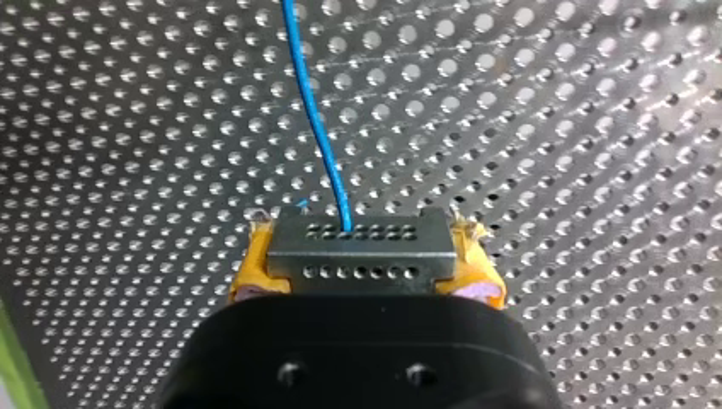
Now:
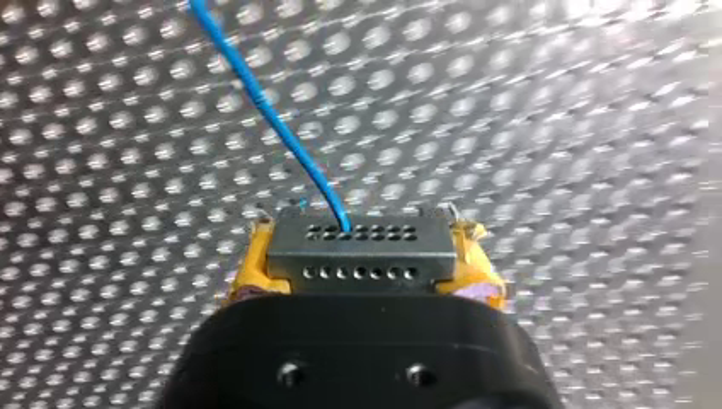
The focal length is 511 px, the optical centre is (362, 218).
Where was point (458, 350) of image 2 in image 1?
on the gripper
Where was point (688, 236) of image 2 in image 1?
out of view
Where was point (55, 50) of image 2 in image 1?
[482, 100]
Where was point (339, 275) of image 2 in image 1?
moved
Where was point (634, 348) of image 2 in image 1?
out of view
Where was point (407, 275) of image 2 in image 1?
moved
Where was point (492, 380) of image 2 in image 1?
on the gripper
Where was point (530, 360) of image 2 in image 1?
on the gripper
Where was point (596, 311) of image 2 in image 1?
out of view
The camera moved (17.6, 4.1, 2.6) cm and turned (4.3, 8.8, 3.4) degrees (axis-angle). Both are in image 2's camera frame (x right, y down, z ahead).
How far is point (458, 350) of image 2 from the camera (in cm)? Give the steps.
Same point in image 1: it moves with the camera, so can't triangulate
Estimated depth: about 7.8 cm
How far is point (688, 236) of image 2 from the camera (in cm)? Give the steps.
Same point in image 1: out of view, so can't triangulate
Estimated depth: about 28.2 cm
